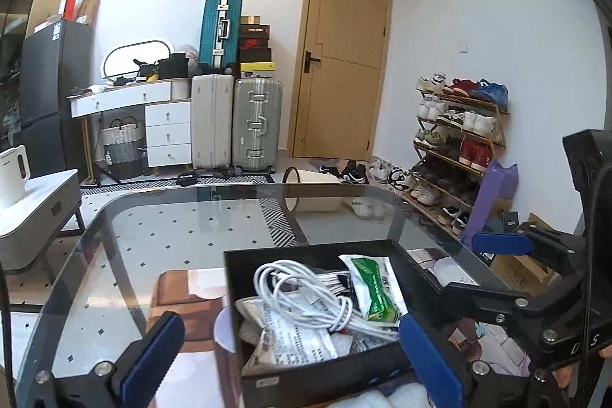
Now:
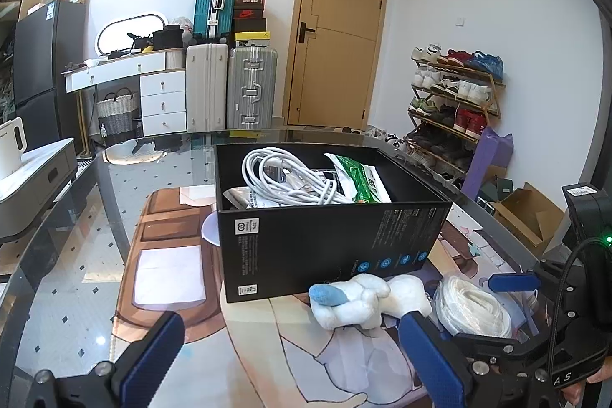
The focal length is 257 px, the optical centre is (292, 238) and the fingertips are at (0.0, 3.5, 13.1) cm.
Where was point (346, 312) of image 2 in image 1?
out of view
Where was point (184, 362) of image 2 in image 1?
out of view
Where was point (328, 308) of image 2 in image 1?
out of view
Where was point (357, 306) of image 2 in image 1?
out of view
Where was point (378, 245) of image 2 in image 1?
[387, 366]
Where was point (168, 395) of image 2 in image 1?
out of view
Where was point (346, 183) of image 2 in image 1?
[360, 289]
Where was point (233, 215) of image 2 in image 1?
[255, 377]
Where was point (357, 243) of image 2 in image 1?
[368, 368]
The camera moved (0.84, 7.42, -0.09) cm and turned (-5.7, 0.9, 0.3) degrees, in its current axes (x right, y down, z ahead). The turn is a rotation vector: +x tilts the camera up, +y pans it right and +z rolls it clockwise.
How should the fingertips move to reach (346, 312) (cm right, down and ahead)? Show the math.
Match in image 1: out of view, so can't triangulate
Estimated depth ≈ 14.8 cm
Right of the camera ≈ 3.2 cm
Down from the camera ≈ 4.5 cm
From the fingertips = (right, down, depth) - fingertips = (3.2, 4.5, 14.8) - (0.0, 3.5, 13.1) = (3.2, 1.0, 1.7) cm
Would closing now pinch that exact spot? maybe
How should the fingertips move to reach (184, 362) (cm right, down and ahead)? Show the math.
Match in image 1: out of view, so can't triangulate
Estimated depth ≈ 13.1 cm
Right of the camera ≈ -6.5 cm
Down from the camera ≈ 7.4 cm
From the fingertips = (right, down, depth) - fingertips = (-6.5, 7.4, 13.1) - (0.0, 3.5, 13.1) = (-6.5, 3.9, 0.0) cm
Would closing now pinch that exact spot? no
